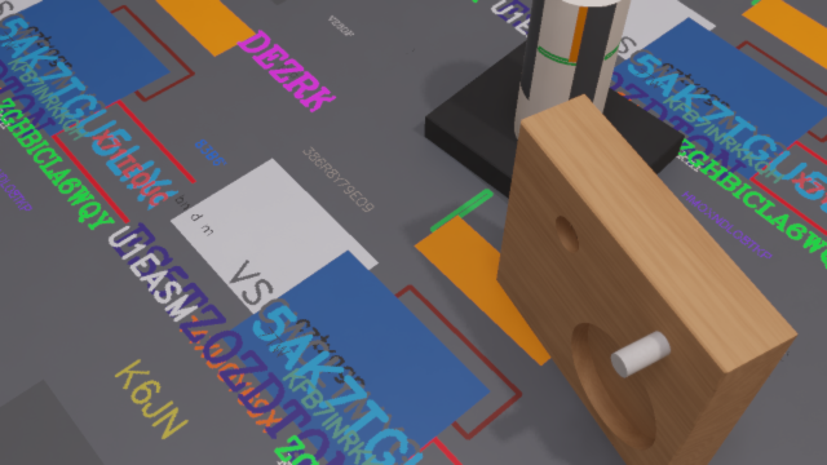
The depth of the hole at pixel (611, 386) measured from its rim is 0.006 m.
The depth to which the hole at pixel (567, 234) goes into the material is 0.004 m.
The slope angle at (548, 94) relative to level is 90°.
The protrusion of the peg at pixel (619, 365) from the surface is 0.012 m.
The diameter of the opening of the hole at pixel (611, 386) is 0.038 m.
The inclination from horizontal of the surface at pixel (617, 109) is 0°.
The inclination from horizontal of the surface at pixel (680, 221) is 0°.
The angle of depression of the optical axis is 54°.
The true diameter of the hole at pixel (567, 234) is 0.011 m.
